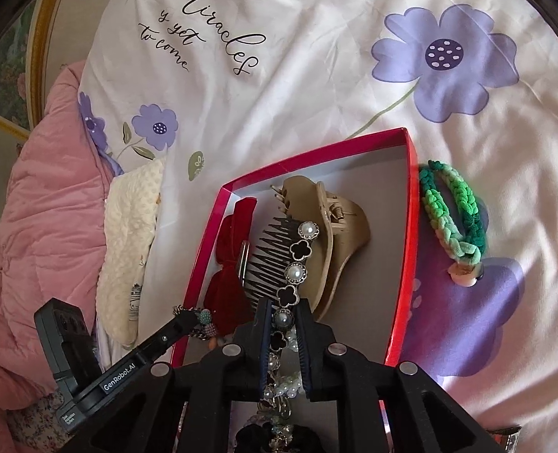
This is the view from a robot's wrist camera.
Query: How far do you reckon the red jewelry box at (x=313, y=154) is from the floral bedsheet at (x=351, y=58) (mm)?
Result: ~134 millimeters
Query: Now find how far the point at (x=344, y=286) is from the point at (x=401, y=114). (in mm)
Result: ~150 millimeters
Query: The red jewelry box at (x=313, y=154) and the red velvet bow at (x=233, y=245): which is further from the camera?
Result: The red velvet bow
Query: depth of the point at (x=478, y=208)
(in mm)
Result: ~99 millimeters
